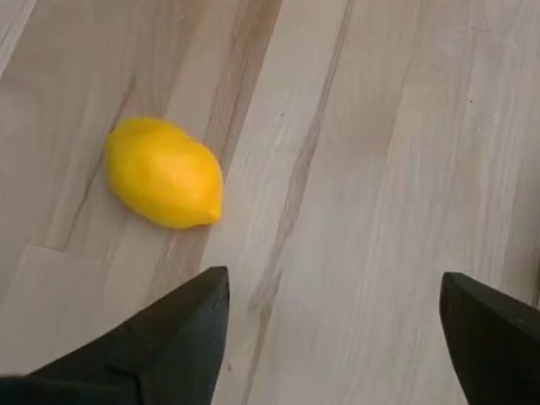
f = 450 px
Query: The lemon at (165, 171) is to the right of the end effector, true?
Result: no
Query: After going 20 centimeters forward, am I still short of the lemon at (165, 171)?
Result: no
